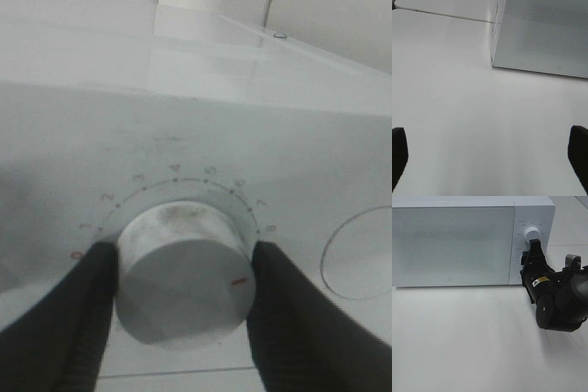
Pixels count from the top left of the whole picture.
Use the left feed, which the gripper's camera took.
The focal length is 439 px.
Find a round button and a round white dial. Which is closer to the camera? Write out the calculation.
Round button: pixel (374, 252), depth: about 13.2 cm
Round white dial: pixel (181, 282), depth: about 10.4 cm
Depths: 10.4 < 13.2
Closer: round white dial
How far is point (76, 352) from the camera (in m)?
0.08
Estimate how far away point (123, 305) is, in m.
0.11
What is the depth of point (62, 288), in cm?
9.1
